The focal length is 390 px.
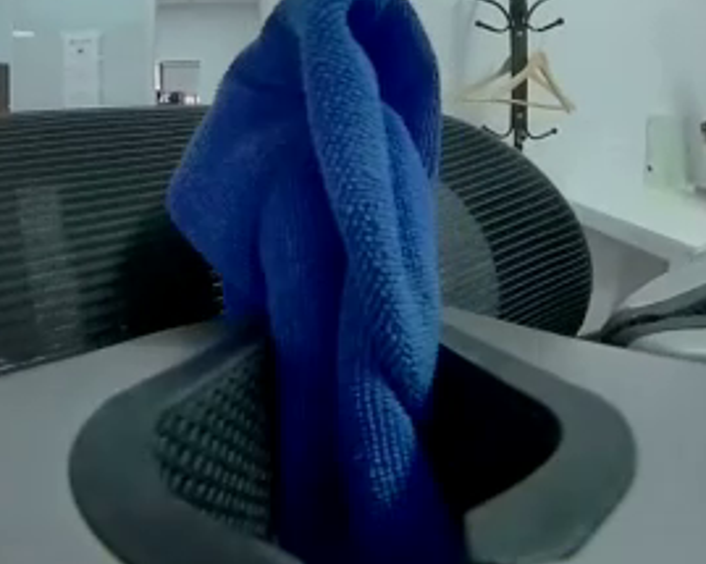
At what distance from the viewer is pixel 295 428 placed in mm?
96

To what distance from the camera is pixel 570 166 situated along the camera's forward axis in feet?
4.602

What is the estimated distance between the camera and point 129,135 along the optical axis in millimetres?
127

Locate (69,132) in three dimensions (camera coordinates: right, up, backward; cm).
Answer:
(-10.1, 4.4, -11.5)

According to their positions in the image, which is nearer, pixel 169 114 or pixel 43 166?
pixel 43 166

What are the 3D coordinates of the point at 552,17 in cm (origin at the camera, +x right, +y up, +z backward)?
(75.9, 90.0, -112.8)

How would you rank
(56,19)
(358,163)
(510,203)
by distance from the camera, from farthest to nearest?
(56,19) → (510,203) → (358,163)

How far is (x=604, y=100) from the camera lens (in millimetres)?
1314

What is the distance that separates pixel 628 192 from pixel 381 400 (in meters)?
1.778

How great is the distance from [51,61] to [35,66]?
157 mm

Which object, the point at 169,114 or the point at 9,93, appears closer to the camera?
the point at 169,114

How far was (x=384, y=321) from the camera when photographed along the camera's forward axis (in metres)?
0.078

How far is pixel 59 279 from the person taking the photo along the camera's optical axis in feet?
0.362

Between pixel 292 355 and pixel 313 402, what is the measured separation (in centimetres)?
1.2

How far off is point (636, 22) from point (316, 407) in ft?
6.321

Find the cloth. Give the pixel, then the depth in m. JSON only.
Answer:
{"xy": [334, 242], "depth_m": 0.079}

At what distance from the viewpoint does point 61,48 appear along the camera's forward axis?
92.68 inches

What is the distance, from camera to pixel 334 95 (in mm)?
68
